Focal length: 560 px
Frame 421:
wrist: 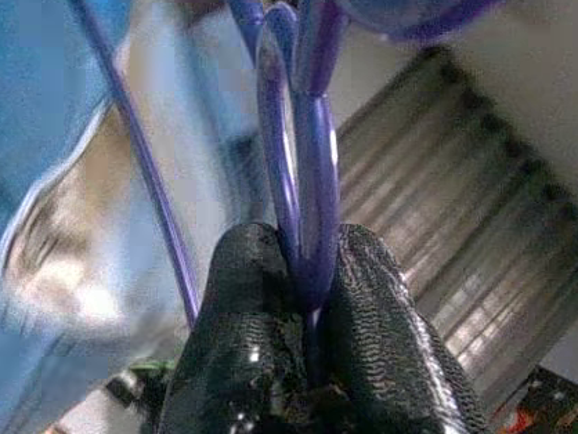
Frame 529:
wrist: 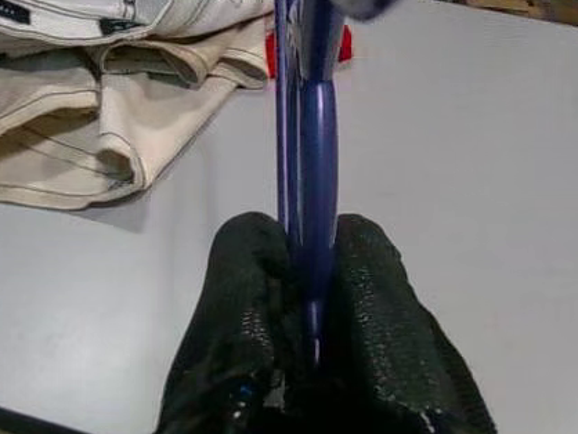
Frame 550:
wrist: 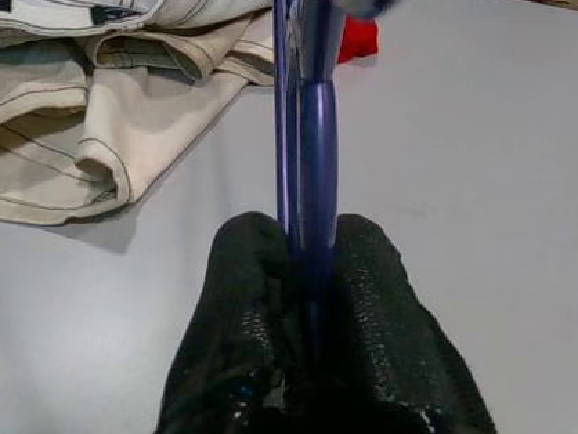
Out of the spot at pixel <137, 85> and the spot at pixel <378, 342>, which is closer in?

spot at pixel <378, 342>

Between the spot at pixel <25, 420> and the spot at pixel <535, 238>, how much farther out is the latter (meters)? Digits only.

0.120

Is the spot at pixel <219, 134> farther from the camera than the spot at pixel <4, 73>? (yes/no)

Yes

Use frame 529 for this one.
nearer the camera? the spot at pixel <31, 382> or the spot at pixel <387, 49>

spot at pixel <31, 382>

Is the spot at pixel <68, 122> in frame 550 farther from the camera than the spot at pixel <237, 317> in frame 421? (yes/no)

Yes

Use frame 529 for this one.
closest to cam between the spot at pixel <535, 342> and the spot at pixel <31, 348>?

spot at pixel <31, 348>

